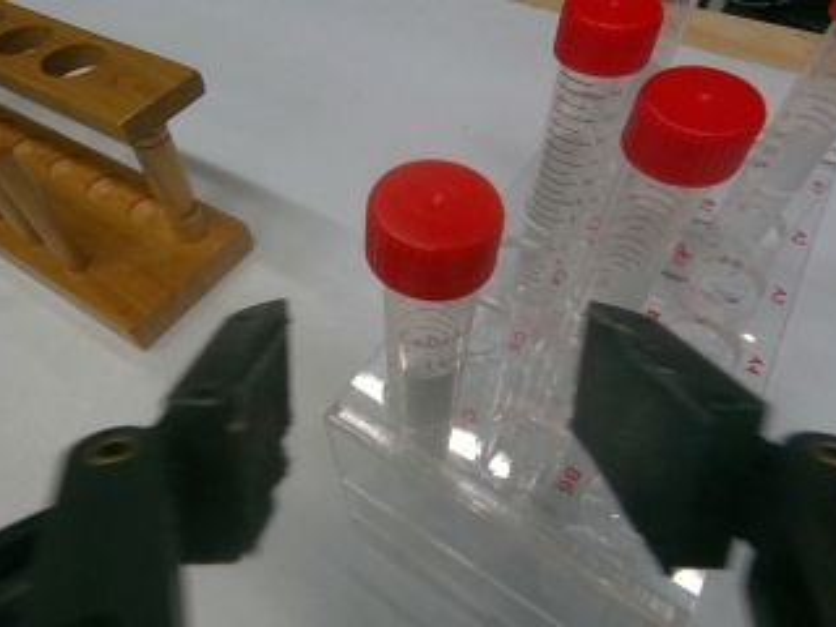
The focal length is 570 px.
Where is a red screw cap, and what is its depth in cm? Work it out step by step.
Location: (607, 32)
Endpoints: (557, 39), (657, 39)
Size in the image = 657 − 557 = 100 px
Real size ≈ 2.0 cm
Distance = focal length × real size ÷ size in the image = 570 × 2.0 ÷ 100 = 11.4 cm
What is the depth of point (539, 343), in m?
0.137
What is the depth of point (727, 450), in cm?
6.5
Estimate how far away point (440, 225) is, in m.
0.081
